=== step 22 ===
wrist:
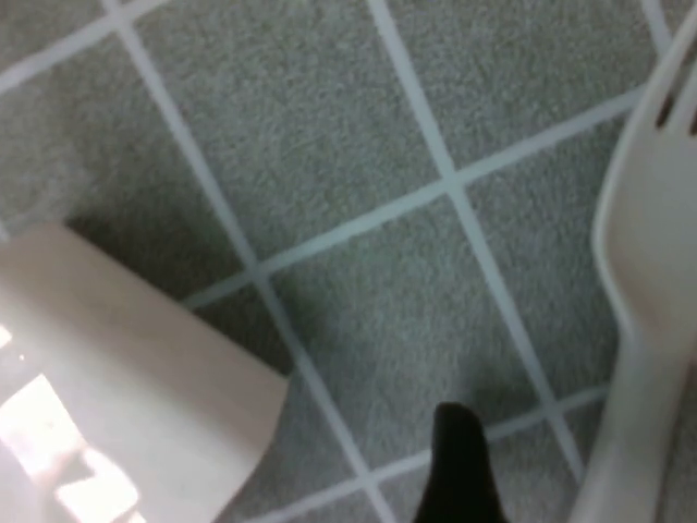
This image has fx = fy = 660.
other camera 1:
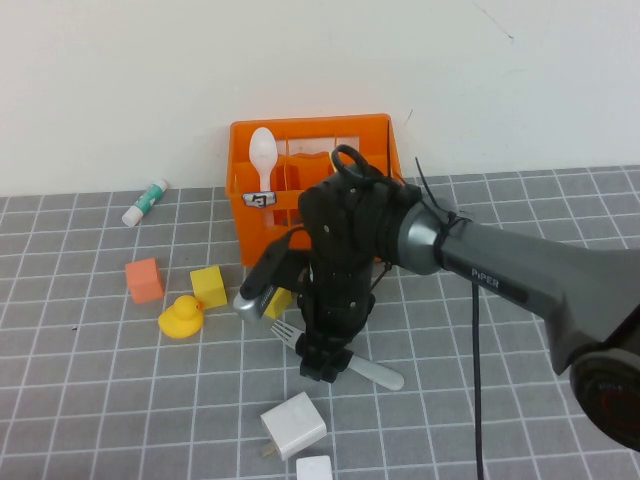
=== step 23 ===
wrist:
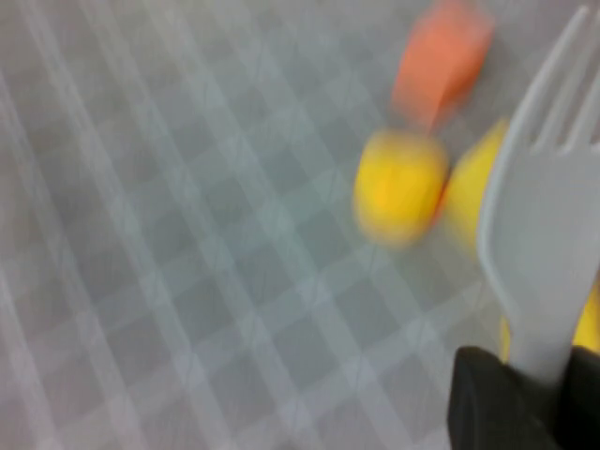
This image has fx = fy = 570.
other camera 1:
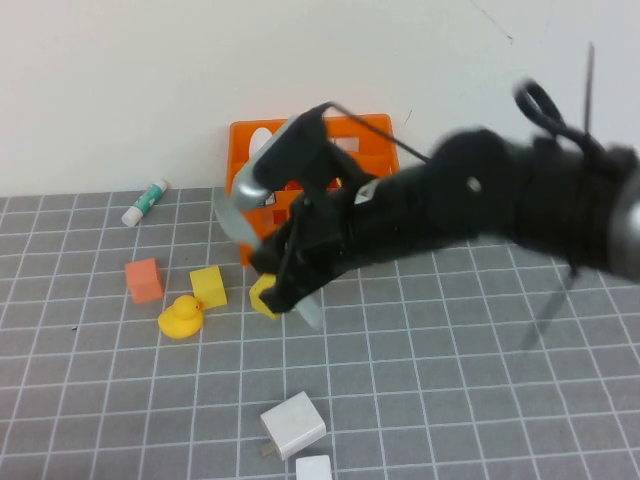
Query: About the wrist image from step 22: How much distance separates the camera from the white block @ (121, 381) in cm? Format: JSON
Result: {"value_cm": 10.7}
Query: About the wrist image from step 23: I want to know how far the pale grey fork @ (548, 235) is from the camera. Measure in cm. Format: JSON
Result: {"value_cm": 12.9}
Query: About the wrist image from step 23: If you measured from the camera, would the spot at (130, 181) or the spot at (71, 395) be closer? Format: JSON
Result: {"value": "spot at (71, 395)"}
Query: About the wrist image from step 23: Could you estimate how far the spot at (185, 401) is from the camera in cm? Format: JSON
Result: {"value_cm": 31.5}
